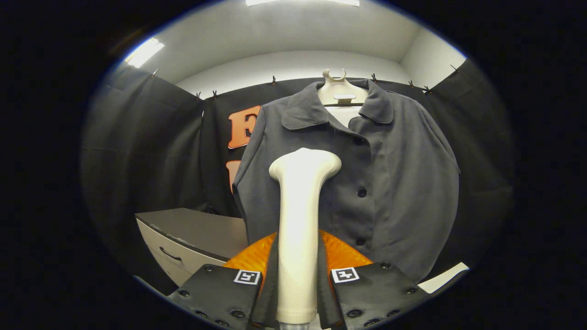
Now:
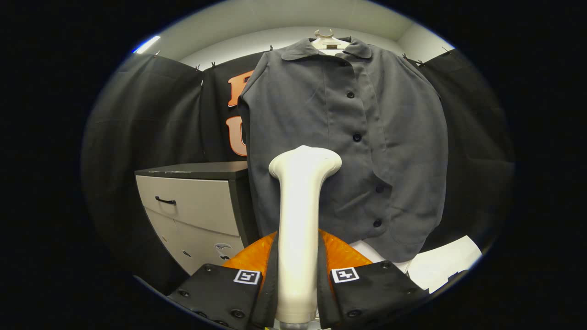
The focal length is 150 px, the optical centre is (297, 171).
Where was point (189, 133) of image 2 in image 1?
[189, 171]
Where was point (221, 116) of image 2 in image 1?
[221, 157]
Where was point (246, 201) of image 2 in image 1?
hidden
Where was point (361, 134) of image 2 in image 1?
[367, 238]
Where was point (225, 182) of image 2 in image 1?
hidden
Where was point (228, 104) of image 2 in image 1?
[228, 146]
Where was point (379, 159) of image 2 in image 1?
[380, 258]
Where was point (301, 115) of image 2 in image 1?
hidden
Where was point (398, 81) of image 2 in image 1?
[419, 158]
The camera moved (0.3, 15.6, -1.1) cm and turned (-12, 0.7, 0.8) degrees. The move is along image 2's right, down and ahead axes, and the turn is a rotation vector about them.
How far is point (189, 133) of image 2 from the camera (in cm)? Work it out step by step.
Match in image 1: (189, 171)
Lens distortion: too large to triangulate
Depth ≈ 88.5 cm
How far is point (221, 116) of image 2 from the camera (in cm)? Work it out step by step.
Match in image 1: (221, 157)
Lens distortion: too large to triangulate
Depth ≈ 95.5 cm
